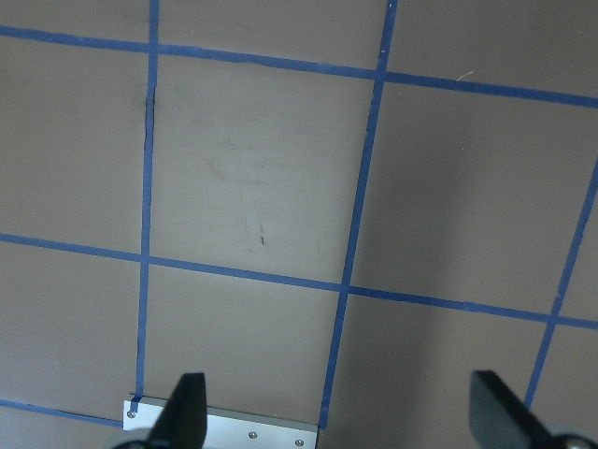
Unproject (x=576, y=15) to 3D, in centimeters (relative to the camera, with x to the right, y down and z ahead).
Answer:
(26.5, -20.2, 41.6)

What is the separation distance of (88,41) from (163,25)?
0.280 ft

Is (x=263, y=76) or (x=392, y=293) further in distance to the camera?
(x=392, y=293)

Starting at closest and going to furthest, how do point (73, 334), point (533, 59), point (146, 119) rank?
point (533, 59) → point (146, 119) → point (73, 334)

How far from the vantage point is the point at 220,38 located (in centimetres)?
44.8

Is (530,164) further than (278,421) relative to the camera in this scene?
No

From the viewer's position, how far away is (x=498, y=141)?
0.451 metres

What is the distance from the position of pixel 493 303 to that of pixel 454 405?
0.459ft

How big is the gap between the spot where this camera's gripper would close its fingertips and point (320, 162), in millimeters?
335

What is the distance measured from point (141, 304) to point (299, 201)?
23.5 centimetres

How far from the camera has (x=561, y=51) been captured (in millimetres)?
425

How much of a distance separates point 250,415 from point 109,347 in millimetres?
200

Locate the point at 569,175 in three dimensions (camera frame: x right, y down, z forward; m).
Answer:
(0.280, -0.051, 0.453)

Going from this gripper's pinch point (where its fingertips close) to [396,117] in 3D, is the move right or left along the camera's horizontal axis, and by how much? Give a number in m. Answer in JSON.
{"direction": "right", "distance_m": 0.086}

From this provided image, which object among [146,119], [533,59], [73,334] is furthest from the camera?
[73,334]

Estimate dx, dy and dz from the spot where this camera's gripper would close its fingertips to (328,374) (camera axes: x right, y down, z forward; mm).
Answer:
(19, 127, 372)

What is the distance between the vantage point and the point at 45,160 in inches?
19.47

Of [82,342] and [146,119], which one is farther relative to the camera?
[82,342]

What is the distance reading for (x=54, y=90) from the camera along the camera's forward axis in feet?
1.555

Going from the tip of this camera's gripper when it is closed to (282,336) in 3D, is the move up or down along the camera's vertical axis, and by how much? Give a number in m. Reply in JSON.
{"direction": "down", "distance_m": 0.078}

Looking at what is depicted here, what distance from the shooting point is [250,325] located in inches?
20.66

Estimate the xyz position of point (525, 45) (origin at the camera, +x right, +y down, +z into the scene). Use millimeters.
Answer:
(220, -176, 426)

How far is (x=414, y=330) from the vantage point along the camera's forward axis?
20.07 inches

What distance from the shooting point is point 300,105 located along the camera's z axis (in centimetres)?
45.7

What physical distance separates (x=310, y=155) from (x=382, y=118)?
0.085 meters

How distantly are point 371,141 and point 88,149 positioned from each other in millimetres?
316

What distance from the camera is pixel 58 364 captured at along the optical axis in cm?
56.1
